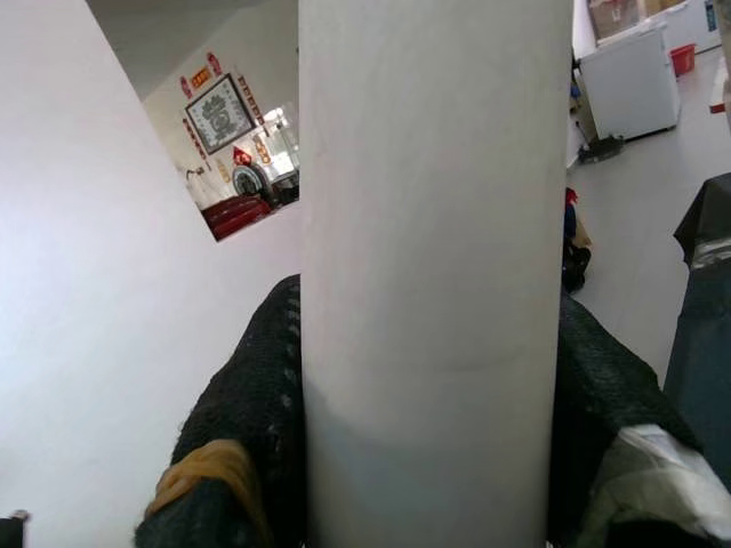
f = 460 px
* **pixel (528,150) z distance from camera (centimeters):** 5.5
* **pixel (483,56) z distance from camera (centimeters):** 5.2
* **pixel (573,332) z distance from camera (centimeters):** 6.6
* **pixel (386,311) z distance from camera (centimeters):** 5.4
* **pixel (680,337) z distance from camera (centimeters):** 40.9
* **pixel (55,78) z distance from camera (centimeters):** 82.7
